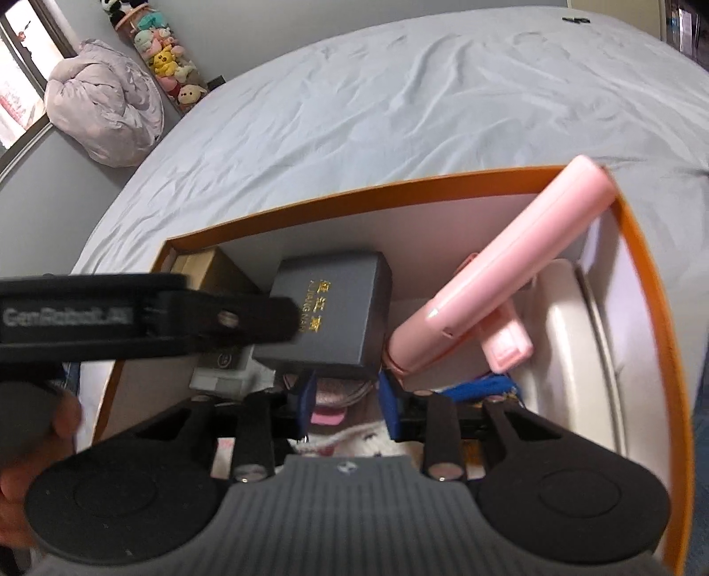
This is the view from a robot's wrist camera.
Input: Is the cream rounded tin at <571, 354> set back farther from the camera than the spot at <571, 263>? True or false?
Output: false
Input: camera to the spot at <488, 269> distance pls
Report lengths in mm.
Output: 156 mm
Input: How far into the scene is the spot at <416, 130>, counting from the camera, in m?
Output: 0.396 m
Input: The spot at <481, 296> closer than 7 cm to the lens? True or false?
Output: false
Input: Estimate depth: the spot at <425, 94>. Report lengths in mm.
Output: 448 mm
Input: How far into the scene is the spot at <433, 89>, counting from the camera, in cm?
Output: 45.0 cm
